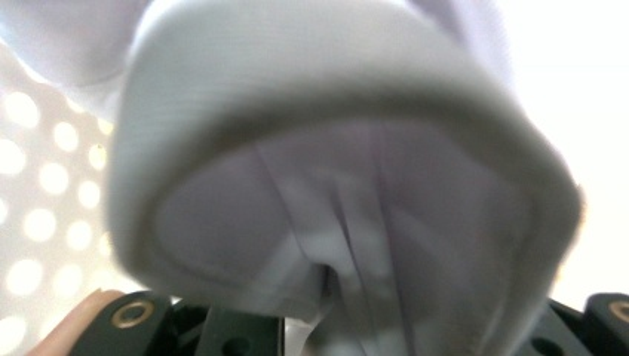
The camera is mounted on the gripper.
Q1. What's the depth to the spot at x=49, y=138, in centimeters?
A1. 9.4 cm

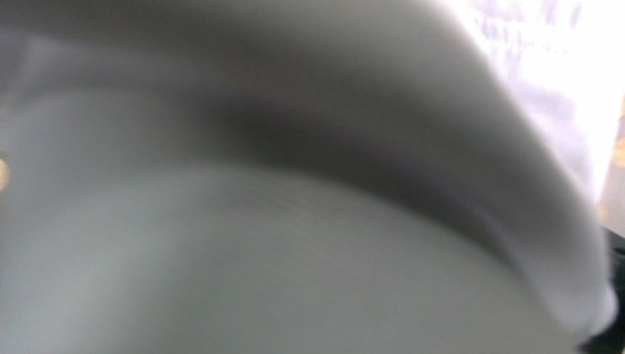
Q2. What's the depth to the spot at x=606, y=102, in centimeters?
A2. 8.9 cm

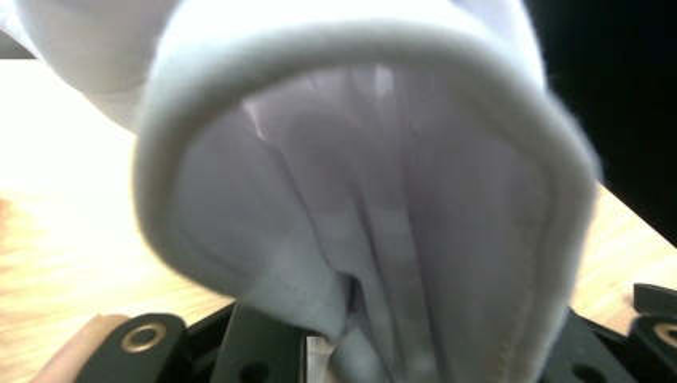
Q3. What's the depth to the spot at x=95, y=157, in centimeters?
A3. 27.0 cm

